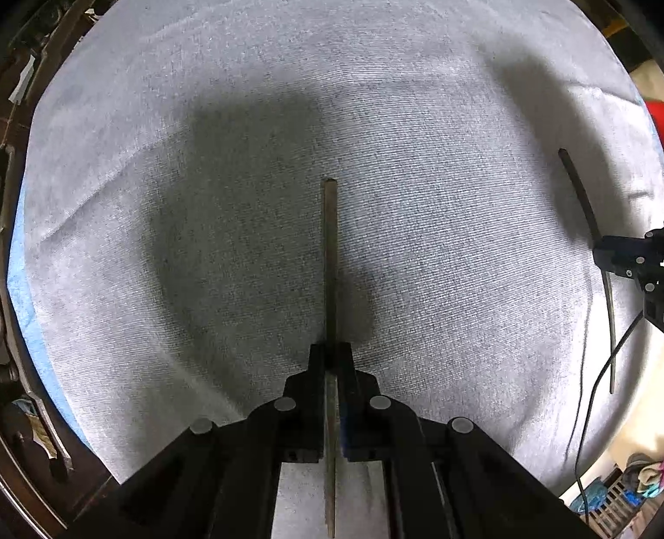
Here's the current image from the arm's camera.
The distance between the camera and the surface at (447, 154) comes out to 11.5 centimetres.
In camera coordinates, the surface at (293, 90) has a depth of 11.2 centimetres.
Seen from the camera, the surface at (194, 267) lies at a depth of 11.9 centimetres.
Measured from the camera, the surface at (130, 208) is 11.5 centimetres away.
